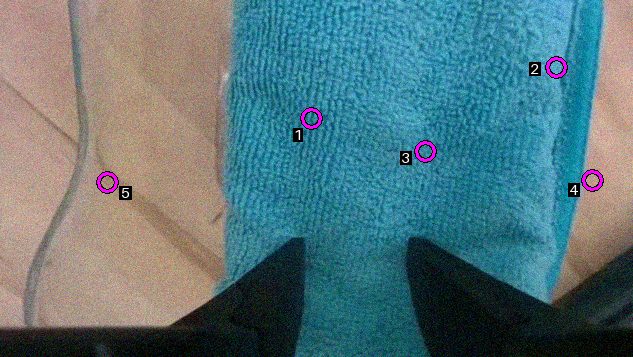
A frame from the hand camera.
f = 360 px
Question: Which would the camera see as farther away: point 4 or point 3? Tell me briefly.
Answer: I'd go with point 4.

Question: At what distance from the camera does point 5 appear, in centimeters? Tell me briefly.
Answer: Maybe 17.6 cm.

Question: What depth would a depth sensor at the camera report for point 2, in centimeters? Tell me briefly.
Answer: I'd say 10.3 cm.

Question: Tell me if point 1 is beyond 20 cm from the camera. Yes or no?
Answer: No

